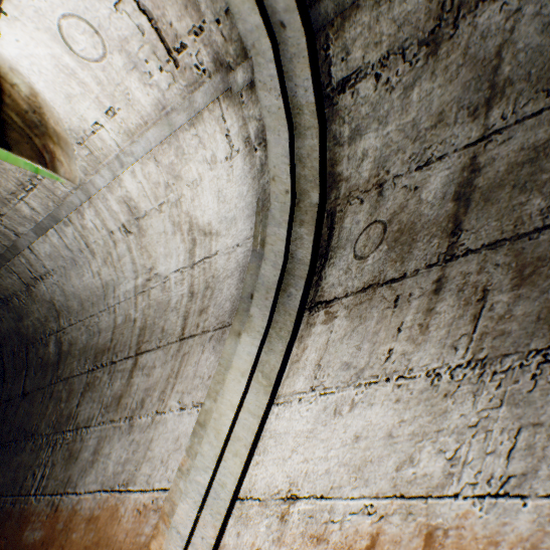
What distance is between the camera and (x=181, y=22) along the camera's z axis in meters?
0.85

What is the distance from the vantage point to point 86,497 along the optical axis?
152 cm

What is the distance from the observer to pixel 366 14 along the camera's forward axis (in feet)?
2.48

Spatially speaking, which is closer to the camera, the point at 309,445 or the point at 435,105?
the point at 435,105

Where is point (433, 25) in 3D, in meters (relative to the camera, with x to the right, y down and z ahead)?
(0.38, -0.59, 0.74)

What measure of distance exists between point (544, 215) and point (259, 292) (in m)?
0.81

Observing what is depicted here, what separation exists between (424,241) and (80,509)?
186 centimetres

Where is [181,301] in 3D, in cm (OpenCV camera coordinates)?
(-39, 11, 140)

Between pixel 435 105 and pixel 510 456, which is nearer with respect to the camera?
pixel 510 456

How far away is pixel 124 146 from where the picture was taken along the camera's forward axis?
1141 millimetres

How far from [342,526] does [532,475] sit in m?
0.49

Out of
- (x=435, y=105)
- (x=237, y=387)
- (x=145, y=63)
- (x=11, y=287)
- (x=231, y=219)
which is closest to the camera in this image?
(x=435, y=105)

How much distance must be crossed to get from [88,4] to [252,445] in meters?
1.31

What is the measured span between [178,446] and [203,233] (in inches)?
32.8

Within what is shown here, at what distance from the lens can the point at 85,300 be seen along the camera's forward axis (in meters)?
1.70

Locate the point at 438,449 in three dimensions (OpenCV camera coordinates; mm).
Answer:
(406, 431, 776)

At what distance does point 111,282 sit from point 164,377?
53cm

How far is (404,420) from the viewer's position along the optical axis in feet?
2.74

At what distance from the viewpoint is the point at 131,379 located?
1.54 meters

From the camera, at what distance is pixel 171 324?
56.1 inches

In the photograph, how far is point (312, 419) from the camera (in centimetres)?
99

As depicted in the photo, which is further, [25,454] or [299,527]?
[25,454]

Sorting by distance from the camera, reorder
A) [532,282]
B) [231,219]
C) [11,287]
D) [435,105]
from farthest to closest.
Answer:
[11,287]
[231,219]
[435,105]
[532,282]
